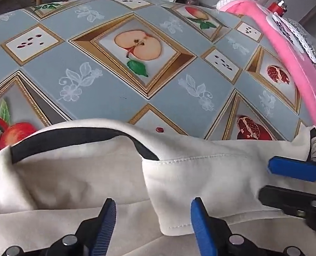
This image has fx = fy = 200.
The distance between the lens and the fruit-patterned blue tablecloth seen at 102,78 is 21.0 cm.
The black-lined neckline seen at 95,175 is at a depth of 14.7 cm.
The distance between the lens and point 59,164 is 13.7 cm.
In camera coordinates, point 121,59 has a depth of 23.5 cm.
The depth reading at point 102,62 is 22.1 cm.
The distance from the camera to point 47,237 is 10.4 cm.
